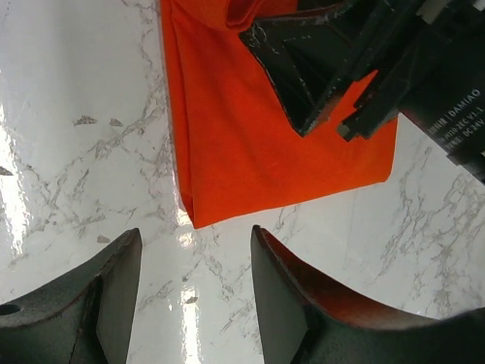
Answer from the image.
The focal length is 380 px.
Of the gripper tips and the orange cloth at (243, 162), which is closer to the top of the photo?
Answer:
The orange cloth at (243, 162).
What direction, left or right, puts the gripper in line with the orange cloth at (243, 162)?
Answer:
Right.
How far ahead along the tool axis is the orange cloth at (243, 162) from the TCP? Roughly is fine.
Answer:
~11 cm.
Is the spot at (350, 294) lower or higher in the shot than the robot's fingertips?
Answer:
Lower.
